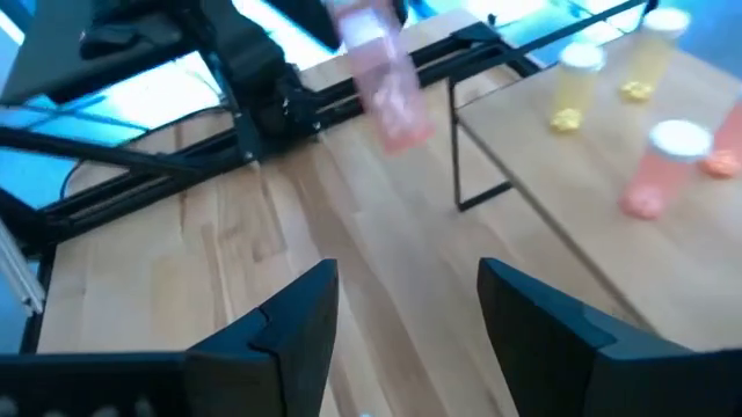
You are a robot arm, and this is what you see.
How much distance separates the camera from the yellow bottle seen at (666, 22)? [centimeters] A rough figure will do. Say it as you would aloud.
twenty-five centimetres

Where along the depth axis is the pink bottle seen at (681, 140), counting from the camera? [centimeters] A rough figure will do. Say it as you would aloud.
twenty centimetres

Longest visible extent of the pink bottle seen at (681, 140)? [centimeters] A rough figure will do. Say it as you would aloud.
six centimetres

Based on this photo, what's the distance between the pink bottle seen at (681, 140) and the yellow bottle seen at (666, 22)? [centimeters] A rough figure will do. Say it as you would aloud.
eleven centimetres

